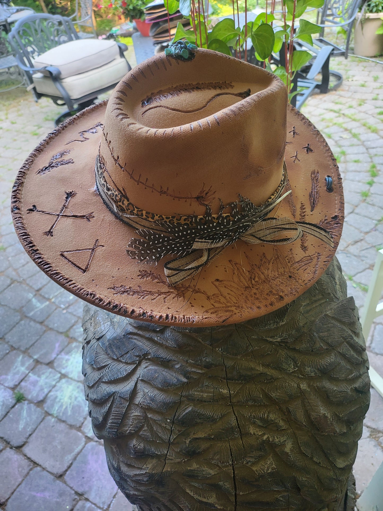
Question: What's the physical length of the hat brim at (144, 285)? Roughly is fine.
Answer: 374 millimetres end to end.

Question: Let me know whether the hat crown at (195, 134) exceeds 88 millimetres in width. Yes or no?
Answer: Yes.

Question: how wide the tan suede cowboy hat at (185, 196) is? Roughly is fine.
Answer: 368 millimetres, roughly.

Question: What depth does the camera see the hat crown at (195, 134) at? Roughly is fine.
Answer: That's 523 millimetres.

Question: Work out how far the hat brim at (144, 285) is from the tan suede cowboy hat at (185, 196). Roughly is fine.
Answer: Roughly 105 millimetres in a straight line.

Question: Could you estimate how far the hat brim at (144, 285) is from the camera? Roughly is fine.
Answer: Approximately 572 millimetres.

